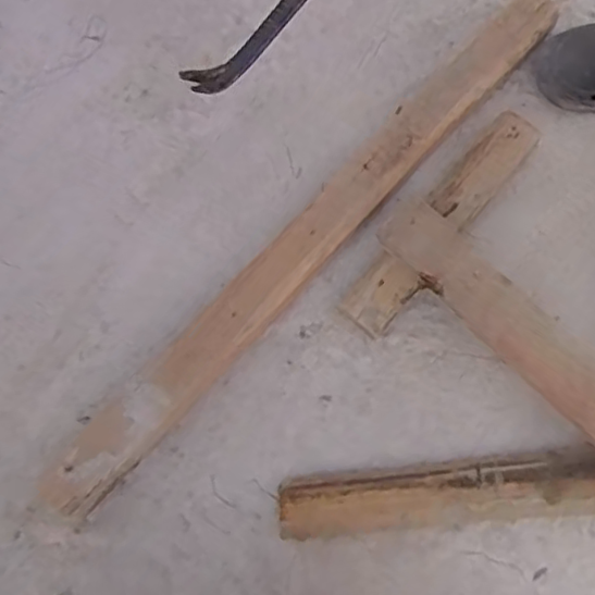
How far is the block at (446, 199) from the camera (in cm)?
76.8
